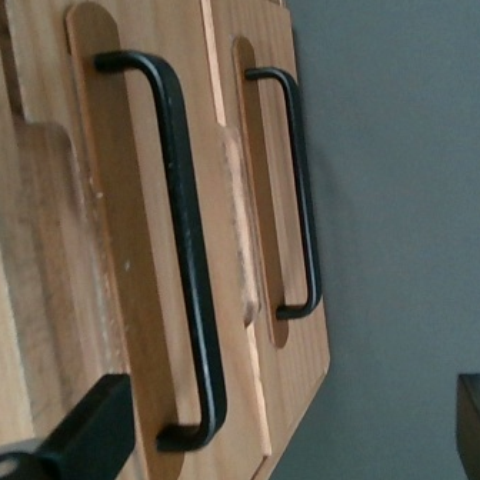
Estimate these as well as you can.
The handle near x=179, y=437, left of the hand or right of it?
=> left
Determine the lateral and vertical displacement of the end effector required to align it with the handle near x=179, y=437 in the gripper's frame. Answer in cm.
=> left by 5.2 centimeters; down by 5.9 centimeters
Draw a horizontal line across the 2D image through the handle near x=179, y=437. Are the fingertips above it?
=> yes
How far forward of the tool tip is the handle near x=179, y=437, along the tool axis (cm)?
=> 6.9 centimeters
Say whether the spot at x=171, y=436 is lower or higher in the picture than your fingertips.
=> lower
